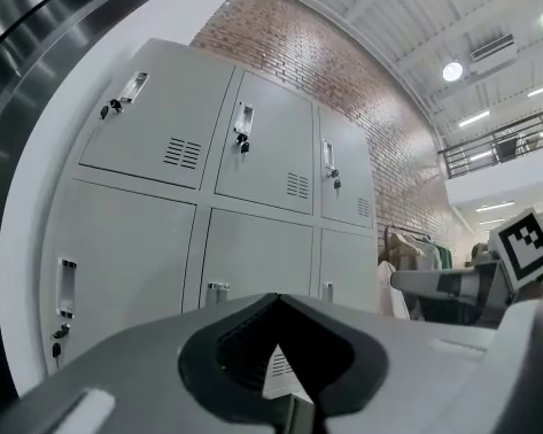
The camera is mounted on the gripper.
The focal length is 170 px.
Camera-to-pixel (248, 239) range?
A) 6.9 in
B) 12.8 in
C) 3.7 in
B
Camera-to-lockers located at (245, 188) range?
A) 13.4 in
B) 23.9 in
A
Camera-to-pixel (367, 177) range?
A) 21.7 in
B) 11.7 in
A
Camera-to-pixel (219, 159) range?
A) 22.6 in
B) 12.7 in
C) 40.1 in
B
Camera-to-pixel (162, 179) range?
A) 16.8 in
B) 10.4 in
B
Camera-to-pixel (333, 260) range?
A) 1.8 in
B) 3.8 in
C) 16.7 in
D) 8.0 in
C
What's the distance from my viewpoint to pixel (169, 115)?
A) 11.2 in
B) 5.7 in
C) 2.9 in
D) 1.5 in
A
